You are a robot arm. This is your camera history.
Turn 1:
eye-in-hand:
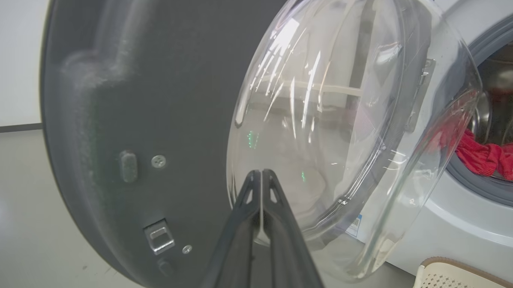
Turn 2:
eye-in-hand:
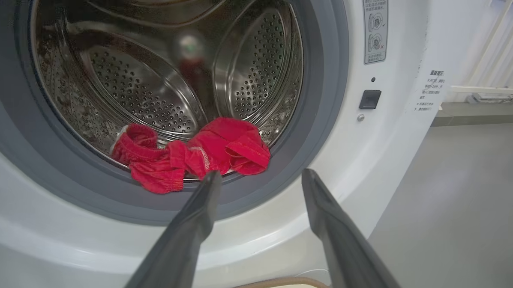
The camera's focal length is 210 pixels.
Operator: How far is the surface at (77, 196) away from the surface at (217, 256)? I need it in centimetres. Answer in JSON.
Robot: {"result_cm": 19.9}
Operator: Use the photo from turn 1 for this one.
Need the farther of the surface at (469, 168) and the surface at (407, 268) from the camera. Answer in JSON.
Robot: {"result": "surface at (407, 268)"}
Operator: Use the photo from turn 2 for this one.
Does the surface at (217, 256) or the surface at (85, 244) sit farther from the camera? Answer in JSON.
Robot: {"result": "surface at (217, 256)"}
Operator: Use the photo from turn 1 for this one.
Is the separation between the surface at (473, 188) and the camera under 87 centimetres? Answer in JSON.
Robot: {"result": true}
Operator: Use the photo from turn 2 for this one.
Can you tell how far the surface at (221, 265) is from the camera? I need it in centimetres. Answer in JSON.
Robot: {"result_cm": 31.4}
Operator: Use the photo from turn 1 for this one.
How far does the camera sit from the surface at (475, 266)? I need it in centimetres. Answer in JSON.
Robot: {"result_cm": 41.2}
